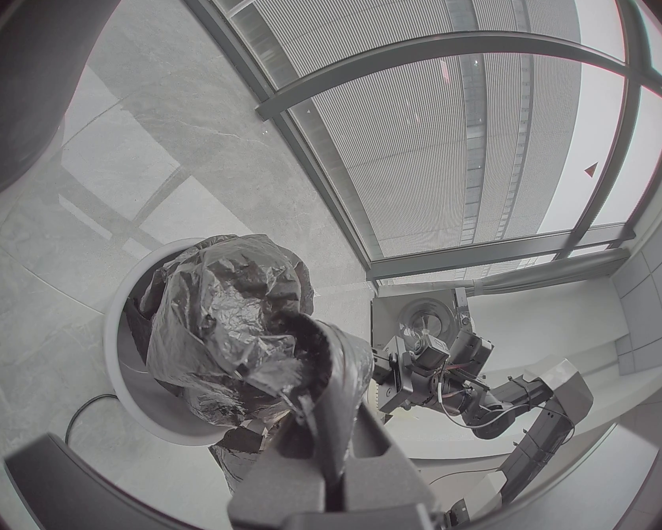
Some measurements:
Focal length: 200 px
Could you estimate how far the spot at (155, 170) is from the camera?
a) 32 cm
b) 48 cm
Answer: a
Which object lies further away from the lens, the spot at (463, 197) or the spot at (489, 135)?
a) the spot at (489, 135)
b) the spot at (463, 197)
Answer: b
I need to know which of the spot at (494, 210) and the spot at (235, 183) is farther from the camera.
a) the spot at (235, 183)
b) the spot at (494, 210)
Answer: b
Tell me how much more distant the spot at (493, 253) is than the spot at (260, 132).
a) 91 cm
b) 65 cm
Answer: b
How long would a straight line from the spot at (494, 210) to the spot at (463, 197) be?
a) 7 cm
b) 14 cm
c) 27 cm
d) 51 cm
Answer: c
